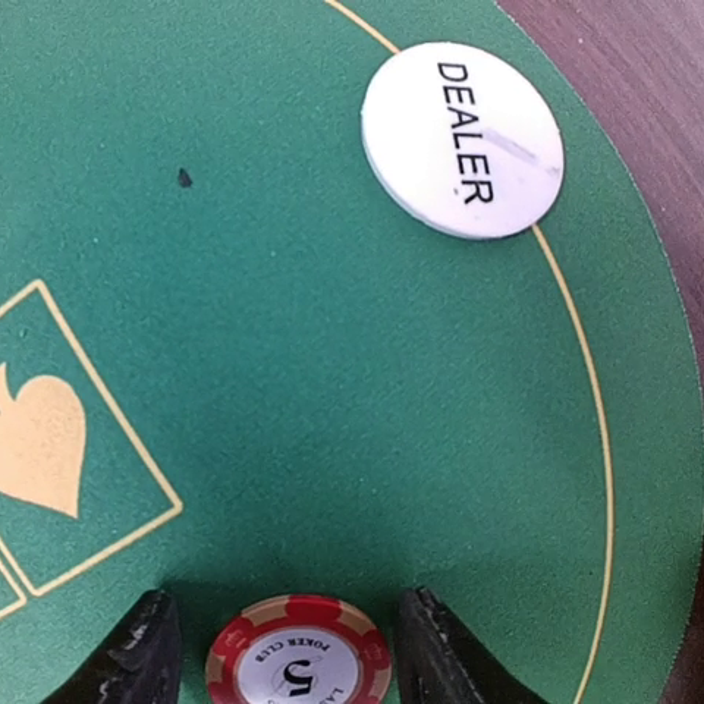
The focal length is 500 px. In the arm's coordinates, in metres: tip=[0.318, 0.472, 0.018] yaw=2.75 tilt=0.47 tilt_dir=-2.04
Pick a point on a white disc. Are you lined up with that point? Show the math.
White disc: at (464, 145)
Spot straight below the gripper: (287, 615)
Offset right in the image ≈ 0.039 m
Offset up in the image ≈ 0.096 m
Image right, in the arm's axes = (cos(yaw), sin(yaw)) = (cos(2.75), sin(2.75)) = (-0.924, 0.382)
Image up, in the arm's axes = (-sin(yaw), cos(yaw)) = (-0.382, -0.924)
Move = offset right × image right + offset up × image up = 0.039 × (-0.924, 0.382) + 0.096 × (-0.382, -0.924) = (-0.073, -0.074) m
Target = tip + move = (0.318, 0.472) + (-0.073, -0.074) = (0.245, 0.398) m
Distance to move = √((-0.073)² + (-0.074)²) = 0.104 m
Lined up (within 0.02 m)? 0.104 ≥ 0.02, so no
